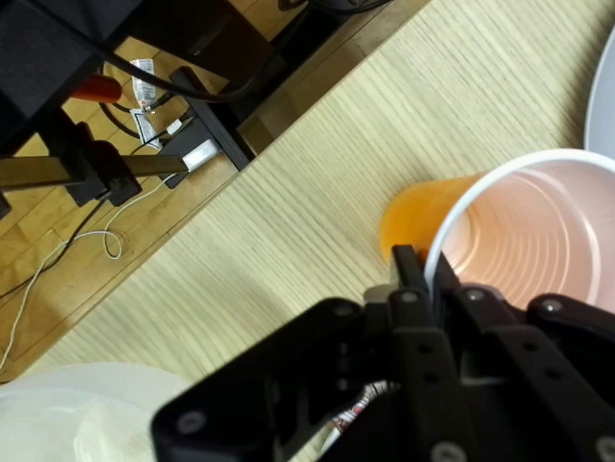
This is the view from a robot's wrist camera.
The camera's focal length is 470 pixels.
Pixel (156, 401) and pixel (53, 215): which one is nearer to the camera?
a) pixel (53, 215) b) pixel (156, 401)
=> b)
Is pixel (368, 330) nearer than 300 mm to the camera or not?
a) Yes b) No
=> a)
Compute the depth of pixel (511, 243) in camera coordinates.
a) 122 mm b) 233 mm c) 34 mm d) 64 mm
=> b)
